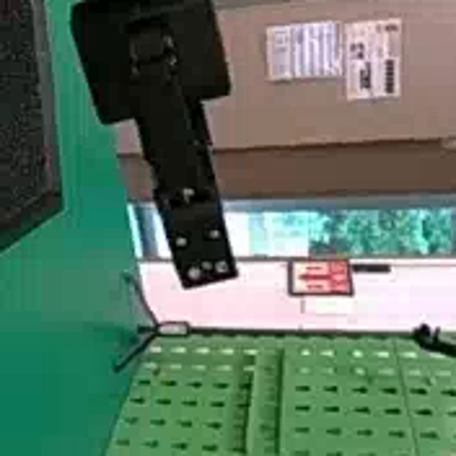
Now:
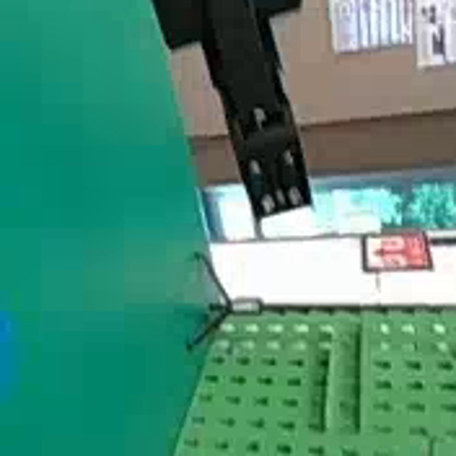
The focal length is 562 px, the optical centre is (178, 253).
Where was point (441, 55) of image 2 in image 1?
[367, 90]
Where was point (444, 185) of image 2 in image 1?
[369, 209]
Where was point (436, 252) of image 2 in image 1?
[357, 278]
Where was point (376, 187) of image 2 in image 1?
[306, 210]
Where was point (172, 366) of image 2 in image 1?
[97, 389]
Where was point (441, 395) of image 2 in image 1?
[355, 418]
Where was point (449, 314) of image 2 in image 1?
[366, 340]
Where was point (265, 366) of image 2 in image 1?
[190, 388]
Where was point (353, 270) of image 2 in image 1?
[279, 294]
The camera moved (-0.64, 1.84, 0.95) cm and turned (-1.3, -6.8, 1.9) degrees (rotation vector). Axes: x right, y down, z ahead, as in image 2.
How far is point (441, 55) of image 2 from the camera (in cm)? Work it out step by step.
Same point in image 1: (367, 90)
Lens distortion: small
Corrected for the turn = (367, 90) rotated by (1.3, 6.8, -1.9) degrees = (440, 60)
Disparity in y = 60 − 55 = 5 px, too small to triangulate
Depth ≈ 211.7 cm
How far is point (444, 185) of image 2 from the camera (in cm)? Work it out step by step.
Same point in image 1: (369, 209)
Lens distortion: small
Corrected for the turn = (369, 209) rotated by (1.3, 6.8, -1.9) degrees = (446, 186)
Disparity in x = 446 − 444 = 2 px, too small to triangulate
Depth ≈ 268.1 cm
